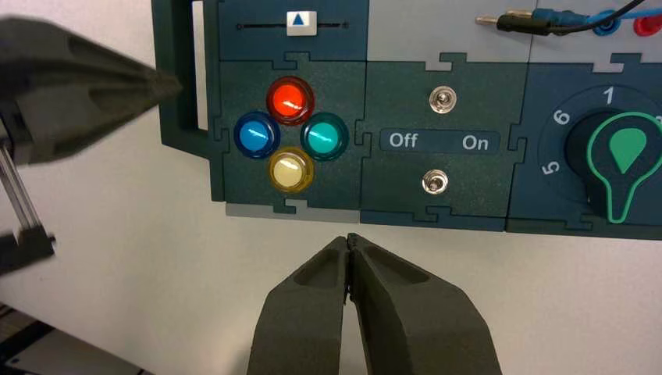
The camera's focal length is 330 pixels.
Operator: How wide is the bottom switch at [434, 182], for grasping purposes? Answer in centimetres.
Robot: 1.7
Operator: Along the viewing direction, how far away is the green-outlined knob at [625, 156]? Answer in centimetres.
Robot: 18.7
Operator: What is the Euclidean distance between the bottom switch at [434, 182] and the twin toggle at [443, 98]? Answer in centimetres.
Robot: 5.5
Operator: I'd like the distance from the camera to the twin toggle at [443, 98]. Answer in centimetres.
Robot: 21.2
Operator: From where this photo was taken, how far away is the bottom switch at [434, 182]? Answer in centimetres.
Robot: 22.3
